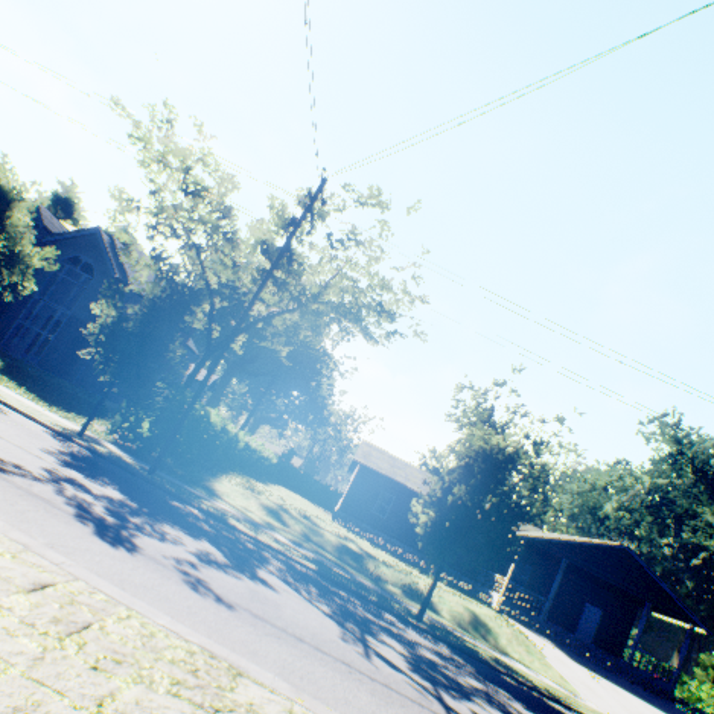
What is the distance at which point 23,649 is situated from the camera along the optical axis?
10.9ft

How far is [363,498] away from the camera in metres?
32.2

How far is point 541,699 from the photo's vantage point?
1230 centimetres

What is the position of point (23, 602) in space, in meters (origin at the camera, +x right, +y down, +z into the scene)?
(-2.84, 2.09, 3.93)

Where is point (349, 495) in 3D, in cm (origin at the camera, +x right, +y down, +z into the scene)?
(-59, 941, 3221)

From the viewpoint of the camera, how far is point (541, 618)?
85.2 feet

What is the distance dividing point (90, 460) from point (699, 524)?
2903 inches

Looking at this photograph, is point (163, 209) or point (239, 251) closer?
point (239, 251)

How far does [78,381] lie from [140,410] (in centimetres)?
1412

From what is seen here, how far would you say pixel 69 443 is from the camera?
13.6 m

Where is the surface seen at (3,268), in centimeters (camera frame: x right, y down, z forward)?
(-1300, -318, 1774)

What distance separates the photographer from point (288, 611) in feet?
26.6

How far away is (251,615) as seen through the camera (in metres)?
6.86

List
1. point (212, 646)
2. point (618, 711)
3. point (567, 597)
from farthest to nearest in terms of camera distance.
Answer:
point (567, 597) → point (618, 711) → point (212, 646)

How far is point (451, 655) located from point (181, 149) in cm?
1915

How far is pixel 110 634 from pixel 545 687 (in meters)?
14.4

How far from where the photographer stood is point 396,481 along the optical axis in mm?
31465

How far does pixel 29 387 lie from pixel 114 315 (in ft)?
31.1

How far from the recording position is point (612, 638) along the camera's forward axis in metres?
30.5

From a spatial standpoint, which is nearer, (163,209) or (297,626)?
(297,626)

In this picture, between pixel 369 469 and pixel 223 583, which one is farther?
pixel 369 469

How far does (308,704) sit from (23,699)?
9.81 feet

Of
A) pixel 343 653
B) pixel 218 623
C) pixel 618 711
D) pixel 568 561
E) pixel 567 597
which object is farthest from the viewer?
pixel 567 597
